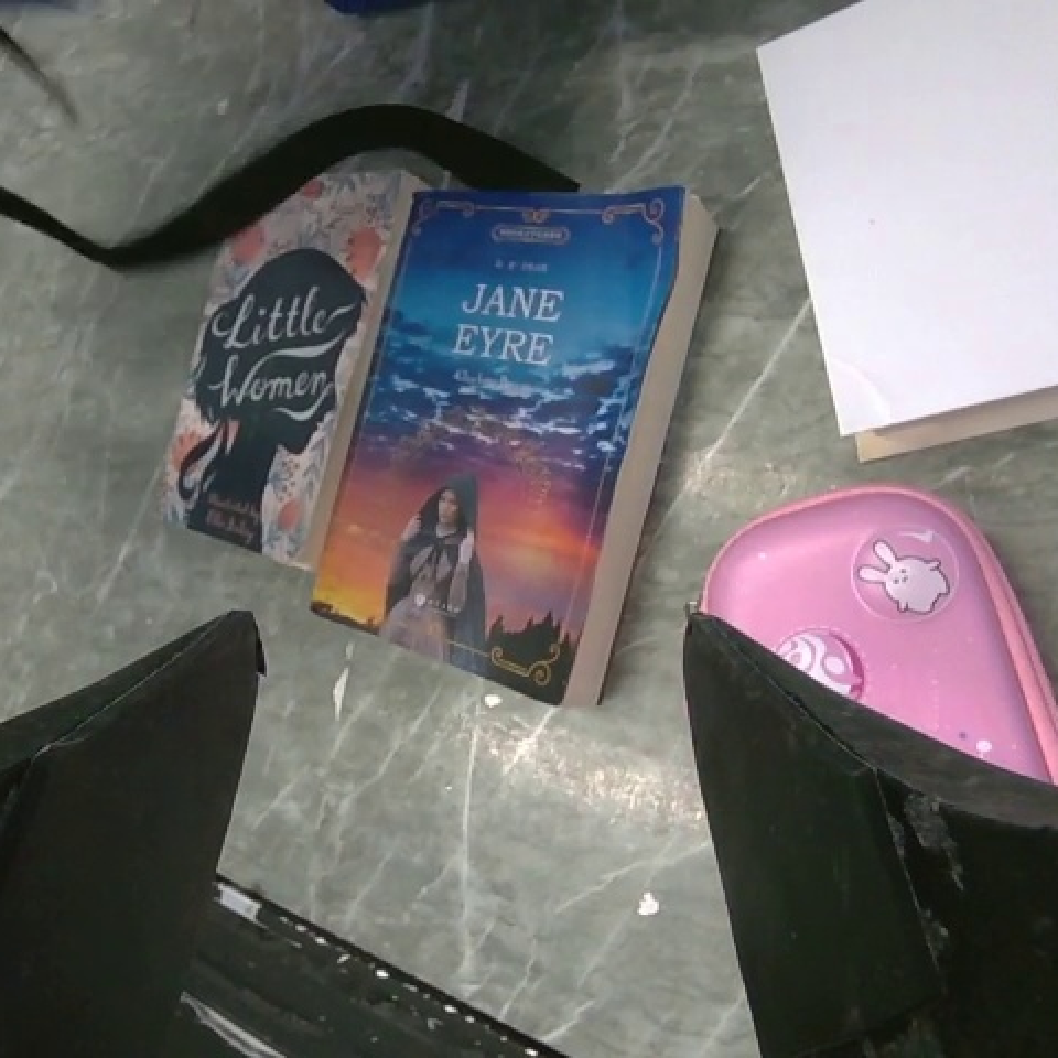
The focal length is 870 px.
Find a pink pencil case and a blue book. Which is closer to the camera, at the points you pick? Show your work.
Pink pencil case: at (869, 585), depth ≈ 28.3 cm
Blue book: at (492, 474), depth ≈ 37.3 cm
Depths: 28.3 < 37.3
Closer to the camera: pink pencil case
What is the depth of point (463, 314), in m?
0.391
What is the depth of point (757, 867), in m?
0.106
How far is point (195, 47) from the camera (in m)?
0.546
